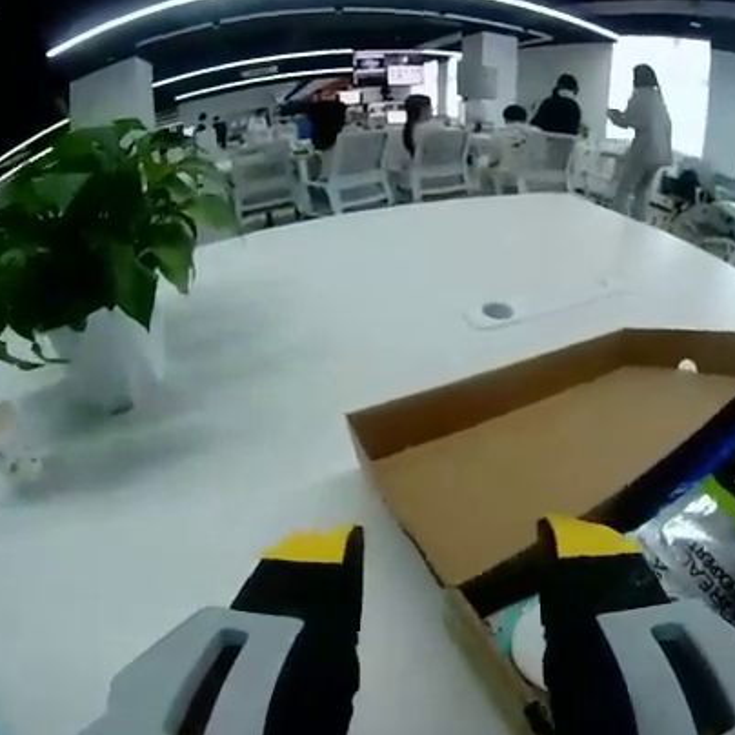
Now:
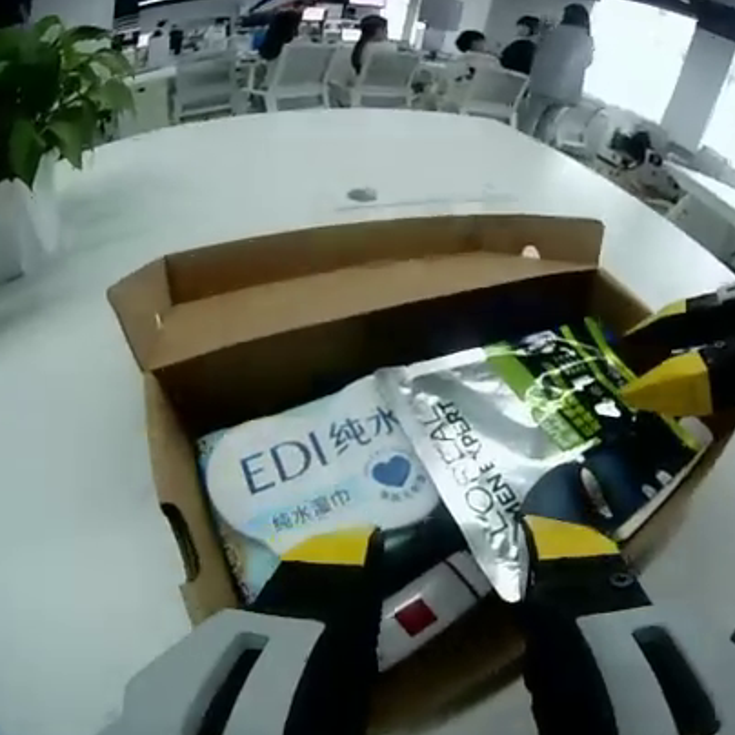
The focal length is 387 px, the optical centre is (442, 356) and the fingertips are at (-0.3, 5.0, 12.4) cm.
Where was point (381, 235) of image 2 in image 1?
[554, 366]
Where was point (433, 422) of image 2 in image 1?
[689, 562]
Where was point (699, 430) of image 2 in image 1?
out of view
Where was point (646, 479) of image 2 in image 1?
out of view
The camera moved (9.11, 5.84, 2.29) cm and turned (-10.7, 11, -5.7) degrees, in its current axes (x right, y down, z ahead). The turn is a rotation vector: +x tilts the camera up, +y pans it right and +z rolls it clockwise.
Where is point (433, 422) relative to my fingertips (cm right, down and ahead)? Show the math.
Match in image 1: (689, 562)
Lens distortion: too large to triangulate
Depth by eye ≈ 16.9 cm
Right of the camera = (x − centre x) × depth / focal length = (433 − 442) × 16.9 / 387 = -0.4 cm
Down from the camera = (y − centre y) × depth / focal length = (422 − 356) × 16.9 / 387 = 2.9 cm
Offset = (right, down, depth) − fingertips = (-0.4, 2.9, 16.9) − (-0.3, 5.0, 12.4) = (-0.1, -2.1, 4.5) cm
Between the fingers? no
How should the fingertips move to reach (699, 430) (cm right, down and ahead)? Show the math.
Match in image 1: out of view, so can't triangulate
Depth by eye ≈ 20.4 cm
Right of the camera ≈ 16.4 cm
Down from the camera ≈ 4.7 cm
Offset = (right, down, depth) − fingertips = (16.4, 4.7, 20.4) − (-0.3, 5.0, 12.4) = (16.7, -0.3, 8.0) cm
Between the fingers? no
